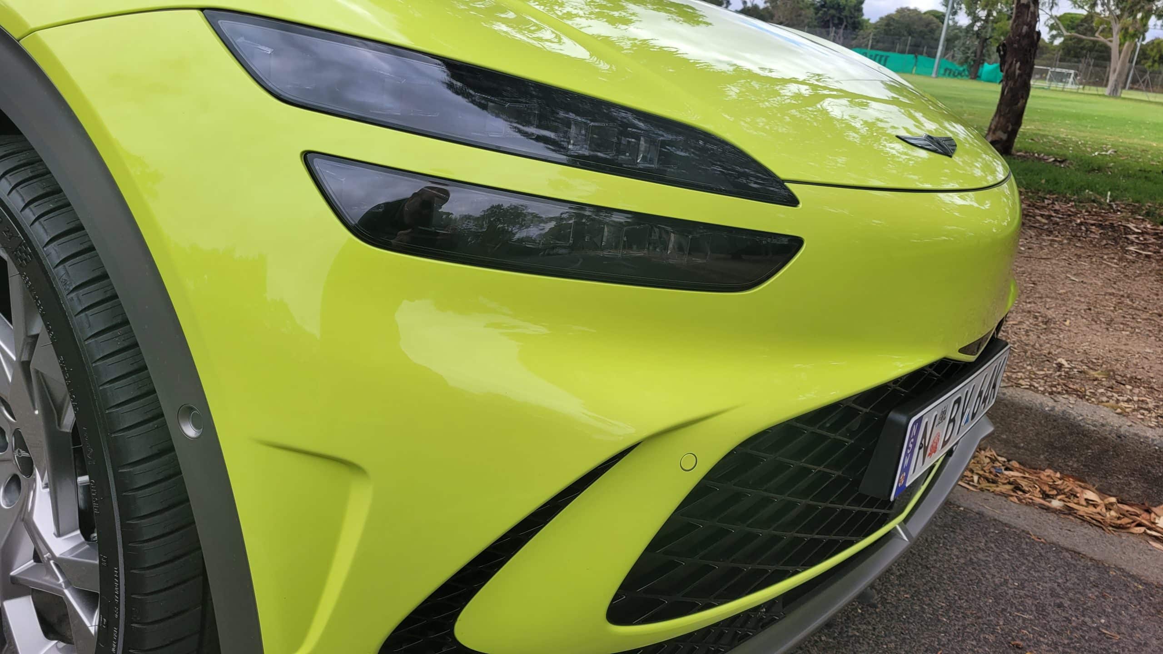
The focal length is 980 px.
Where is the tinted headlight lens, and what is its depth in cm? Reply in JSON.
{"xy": [485, 110], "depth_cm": 90.7}
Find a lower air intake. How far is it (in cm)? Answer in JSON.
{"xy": [771, 511], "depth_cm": 107.1}
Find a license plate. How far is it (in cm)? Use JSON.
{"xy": [934, 425], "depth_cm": 118.5}
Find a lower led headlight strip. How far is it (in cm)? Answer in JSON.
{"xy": [543, 230], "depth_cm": 89.2}
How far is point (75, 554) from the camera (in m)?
1.072
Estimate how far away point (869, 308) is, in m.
1.038
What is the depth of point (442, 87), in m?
0.906
